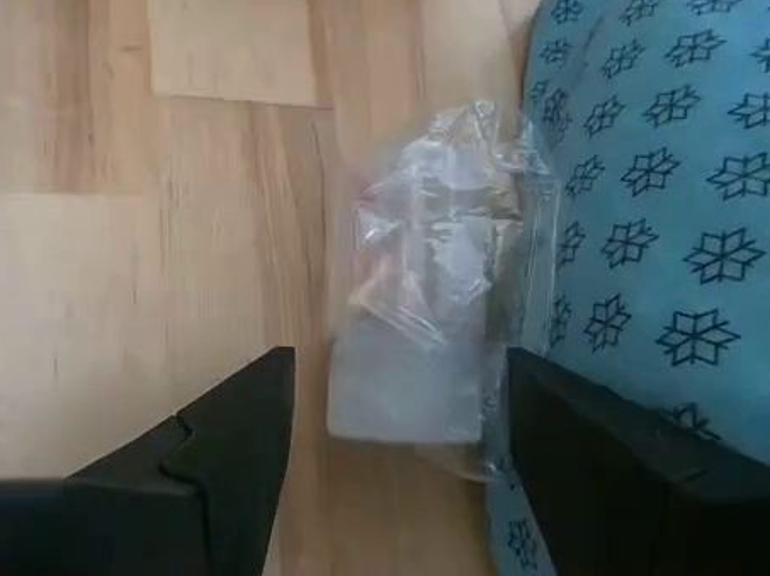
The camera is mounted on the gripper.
| offset from gripper axis to the light blue patterned cloth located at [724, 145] (inches; positive means right and up) | 2.0, 1.7 |
